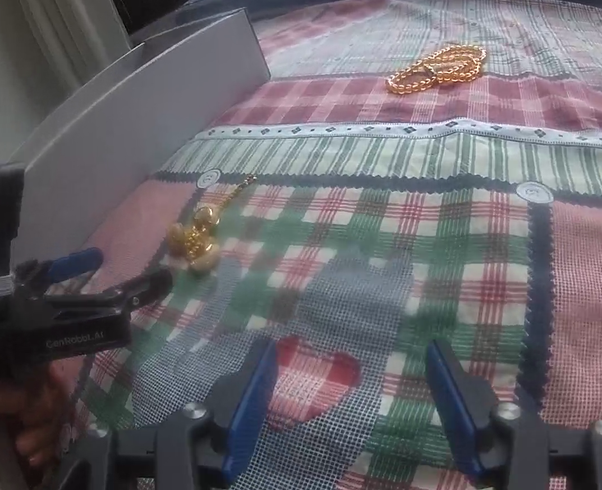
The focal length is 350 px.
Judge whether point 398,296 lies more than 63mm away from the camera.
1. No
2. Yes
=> 2
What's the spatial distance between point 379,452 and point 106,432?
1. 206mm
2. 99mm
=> 2
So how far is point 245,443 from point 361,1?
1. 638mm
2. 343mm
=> 1
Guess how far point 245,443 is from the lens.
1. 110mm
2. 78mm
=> 2
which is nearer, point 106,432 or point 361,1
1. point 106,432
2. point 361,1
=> 1
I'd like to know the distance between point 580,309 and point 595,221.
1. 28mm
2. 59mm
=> 2
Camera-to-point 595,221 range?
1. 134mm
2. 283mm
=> 1
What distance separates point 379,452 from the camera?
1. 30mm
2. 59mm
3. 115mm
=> 3
